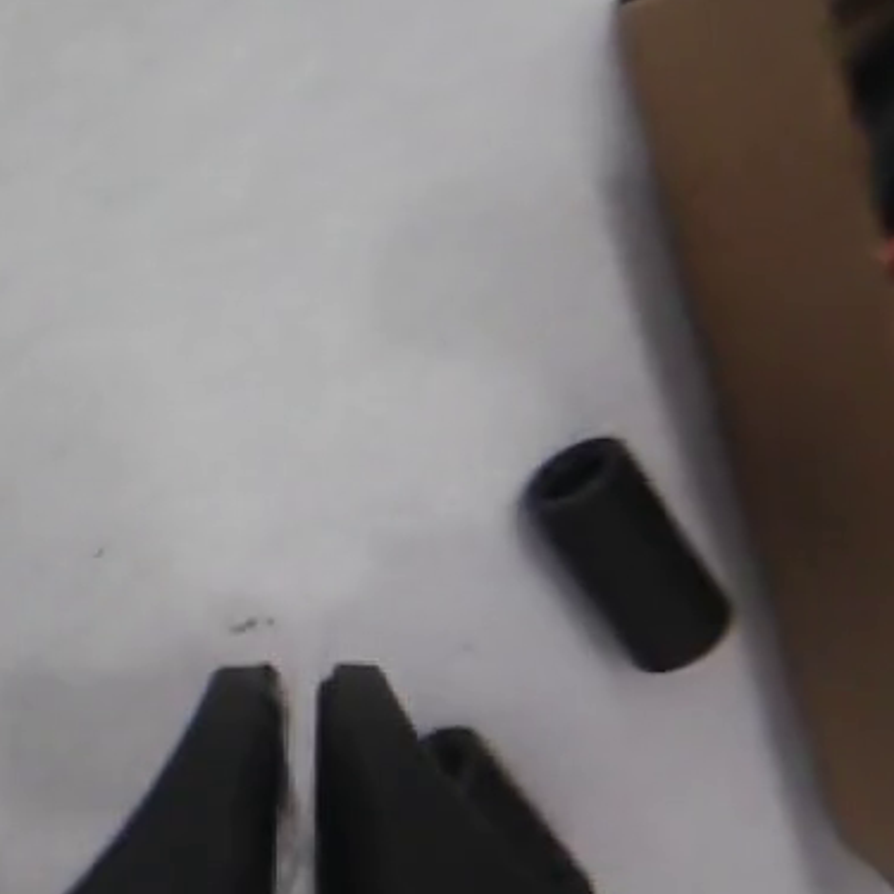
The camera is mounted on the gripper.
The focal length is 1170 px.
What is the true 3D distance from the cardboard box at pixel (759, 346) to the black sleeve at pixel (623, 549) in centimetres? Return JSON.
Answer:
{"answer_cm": 3.6}
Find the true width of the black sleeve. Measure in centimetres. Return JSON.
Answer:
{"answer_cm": 1.9}
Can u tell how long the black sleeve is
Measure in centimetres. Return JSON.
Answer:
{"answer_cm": 3.9}
